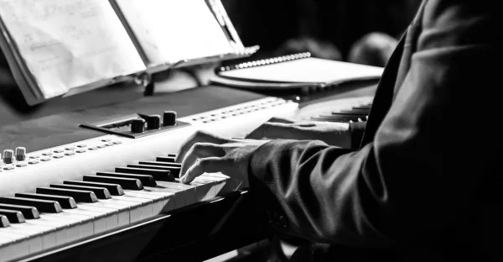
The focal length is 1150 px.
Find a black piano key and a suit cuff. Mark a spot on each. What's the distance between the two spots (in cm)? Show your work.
Black piano key: at (59, 198), depth ≈ 153.5 cm
Suit cuff: at (266, 185), depth ≈ 152.9 cm
Gap in the image plane ≈ 27.8 cm
Depth gap = 153.5 - 152.9 = 0.6 cm
Straight-line distance = sqrt(gap in the image plane^2 + depth gap^2) = sqrt(27.8^2 + 0.6^2) = 27.8 cm
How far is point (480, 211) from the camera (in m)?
1.40
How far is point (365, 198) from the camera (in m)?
1.40
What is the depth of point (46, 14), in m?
1.85
